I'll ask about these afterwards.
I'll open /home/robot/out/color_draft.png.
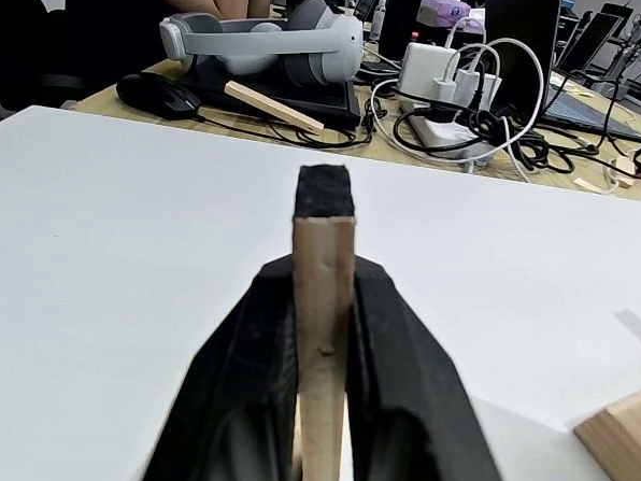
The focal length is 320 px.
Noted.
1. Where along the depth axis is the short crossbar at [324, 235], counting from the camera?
6.3 cm
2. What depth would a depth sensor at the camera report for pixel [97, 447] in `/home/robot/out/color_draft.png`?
13.9 cm
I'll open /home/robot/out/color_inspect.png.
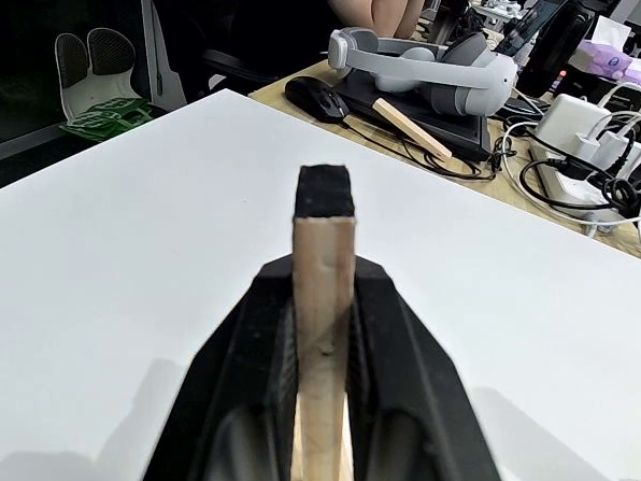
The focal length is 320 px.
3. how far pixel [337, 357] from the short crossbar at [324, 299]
1.7 cm
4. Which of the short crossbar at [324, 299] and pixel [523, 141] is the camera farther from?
Pixel [523, 141]
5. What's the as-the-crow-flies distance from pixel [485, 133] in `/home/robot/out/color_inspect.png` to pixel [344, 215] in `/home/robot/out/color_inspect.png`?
57.7 cm
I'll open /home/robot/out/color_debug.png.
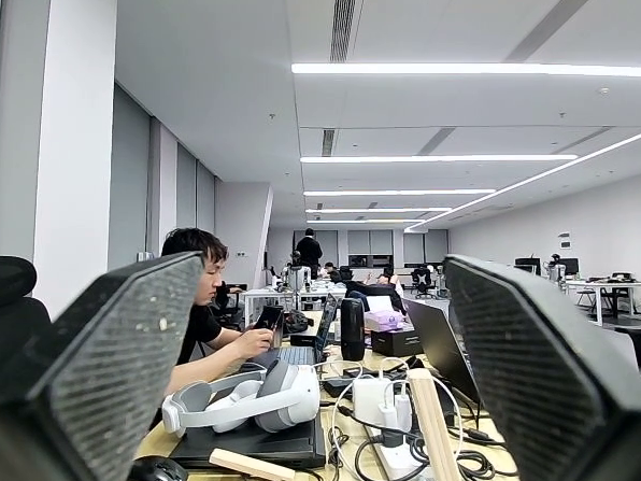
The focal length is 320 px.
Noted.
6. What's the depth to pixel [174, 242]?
108.2 cm
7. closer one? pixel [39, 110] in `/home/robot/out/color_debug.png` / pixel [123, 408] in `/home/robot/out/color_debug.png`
Pixel [123, 408] in `/home/robot/out/color_debug.png`
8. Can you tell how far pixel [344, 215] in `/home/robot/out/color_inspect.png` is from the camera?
6.3 cm
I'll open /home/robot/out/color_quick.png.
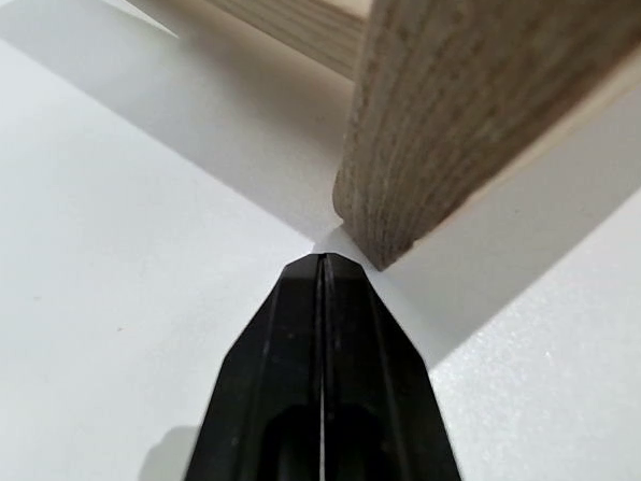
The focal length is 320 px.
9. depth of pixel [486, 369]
8.4 cm
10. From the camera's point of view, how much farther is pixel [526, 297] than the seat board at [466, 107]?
4.1 cm
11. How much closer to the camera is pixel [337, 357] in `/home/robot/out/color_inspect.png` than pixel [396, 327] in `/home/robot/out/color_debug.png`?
114.0 cm
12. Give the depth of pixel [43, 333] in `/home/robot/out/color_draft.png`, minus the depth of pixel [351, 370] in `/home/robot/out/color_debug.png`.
-81.5 cm
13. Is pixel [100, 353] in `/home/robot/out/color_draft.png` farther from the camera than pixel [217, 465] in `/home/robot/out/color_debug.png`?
Nope
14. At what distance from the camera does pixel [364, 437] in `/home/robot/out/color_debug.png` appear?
60.8 cm
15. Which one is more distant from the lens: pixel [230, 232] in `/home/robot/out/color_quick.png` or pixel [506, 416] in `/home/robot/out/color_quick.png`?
Pixel [230, 232] in `/home/robot/out/color_quick.png`
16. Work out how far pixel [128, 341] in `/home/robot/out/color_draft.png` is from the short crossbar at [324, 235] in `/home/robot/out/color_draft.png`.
16.9 cm
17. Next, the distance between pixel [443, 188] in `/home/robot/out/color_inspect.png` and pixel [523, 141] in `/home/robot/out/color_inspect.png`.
32.2 cm
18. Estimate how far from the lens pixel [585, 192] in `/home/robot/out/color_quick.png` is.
10.4 cm
